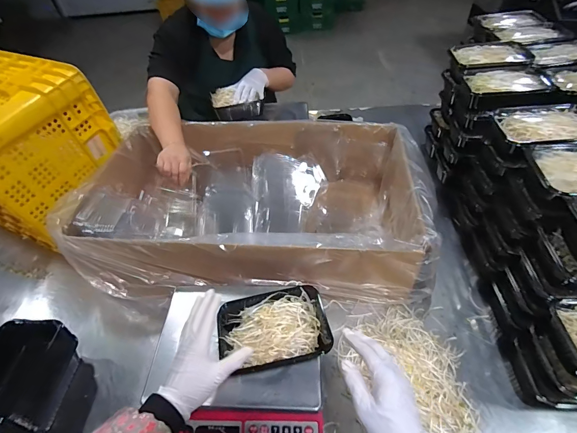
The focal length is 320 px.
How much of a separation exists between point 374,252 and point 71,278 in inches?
29.19

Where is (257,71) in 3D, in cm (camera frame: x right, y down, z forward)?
(-10.2, -48.5, 107.5)

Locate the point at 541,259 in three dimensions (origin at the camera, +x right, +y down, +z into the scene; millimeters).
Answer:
(445, 76, 569)

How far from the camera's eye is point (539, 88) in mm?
722

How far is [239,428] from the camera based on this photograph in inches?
20.58

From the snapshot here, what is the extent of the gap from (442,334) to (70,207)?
833 mm

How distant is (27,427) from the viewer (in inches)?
20.87

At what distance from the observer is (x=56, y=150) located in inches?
29.66

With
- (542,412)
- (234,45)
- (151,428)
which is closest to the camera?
(151,428)

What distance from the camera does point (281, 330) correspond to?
539 mm

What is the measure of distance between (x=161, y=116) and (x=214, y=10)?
34.7 centimetres

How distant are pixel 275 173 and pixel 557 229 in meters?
0.613

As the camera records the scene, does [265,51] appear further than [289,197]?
Yes

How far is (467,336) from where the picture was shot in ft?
2.207

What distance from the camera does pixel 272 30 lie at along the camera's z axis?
3.376 ft

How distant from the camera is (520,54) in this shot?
808 millimetres

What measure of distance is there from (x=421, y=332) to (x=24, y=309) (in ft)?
3.012

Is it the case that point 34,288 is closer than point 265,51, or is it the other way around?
point 34,288

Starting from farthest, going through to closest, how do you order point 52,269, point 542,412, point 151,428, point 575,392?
point 52,269 > point 542,412 > point 575,392 > point 151,428

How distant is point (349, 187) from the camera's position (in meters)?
0.967

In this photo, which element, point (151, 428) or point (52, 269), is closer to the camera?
point (151, 428)

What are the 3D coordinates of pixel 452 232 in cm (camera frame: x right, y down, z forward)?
(43.3, 4.1, 85.3)

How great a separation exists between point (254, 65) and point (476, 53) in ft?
2.129
